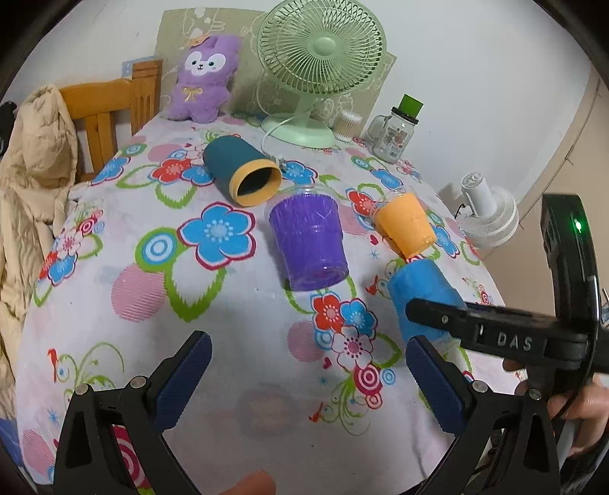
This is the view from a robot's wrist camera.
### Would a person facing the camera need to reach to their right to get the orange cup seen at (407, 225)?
no

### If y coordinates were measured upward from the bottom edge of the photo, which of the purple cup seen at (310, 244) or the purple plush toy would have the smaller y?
the purple cup

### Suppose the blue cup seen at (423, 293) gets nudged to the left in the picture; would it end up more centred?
yes

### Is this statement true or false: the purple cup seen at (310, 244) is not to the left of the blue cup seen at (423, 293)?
false

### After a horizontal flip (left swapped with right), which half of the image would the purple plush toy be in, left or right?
right

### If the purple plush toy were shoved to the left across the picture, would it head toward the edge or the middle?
the edge

